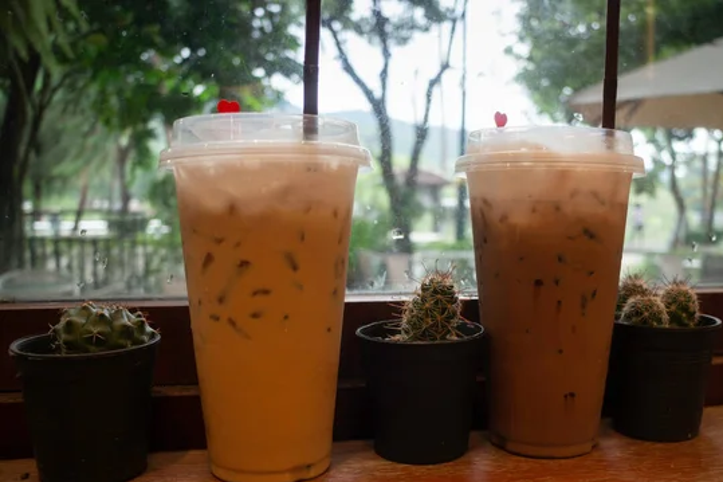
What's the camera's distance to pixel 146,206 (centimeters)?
~54.7 centimeters
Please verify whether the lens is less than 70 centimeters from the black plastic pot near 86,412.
yes
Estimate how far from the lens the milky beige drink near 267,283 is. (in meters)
~0.416 meters
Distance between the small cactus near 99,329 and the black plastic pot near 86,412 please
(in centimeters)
~3.9 centimeters
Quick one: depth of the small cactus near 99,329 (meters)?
~0.419 meters
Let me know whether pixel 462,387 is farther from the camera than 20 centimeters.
yes
